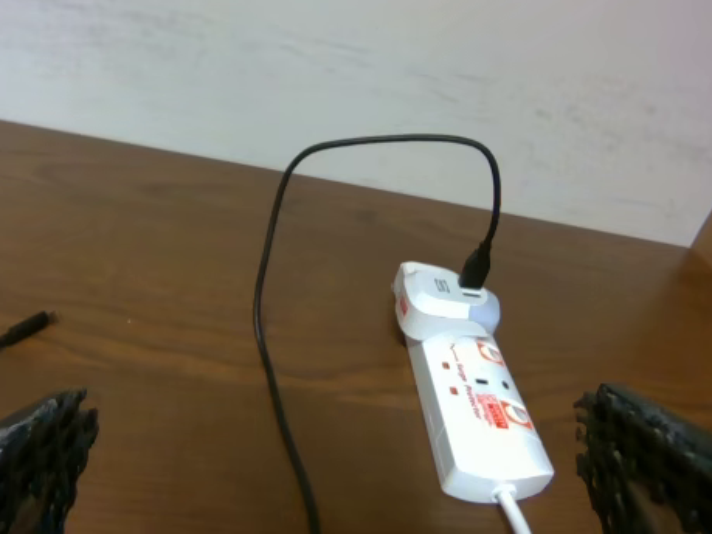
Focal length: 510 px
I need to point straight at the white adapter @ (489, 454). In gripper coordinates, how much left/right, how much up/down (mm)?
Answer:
right: 92 / down: 150
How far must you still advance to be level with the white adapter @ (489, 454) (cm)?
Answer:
13.9
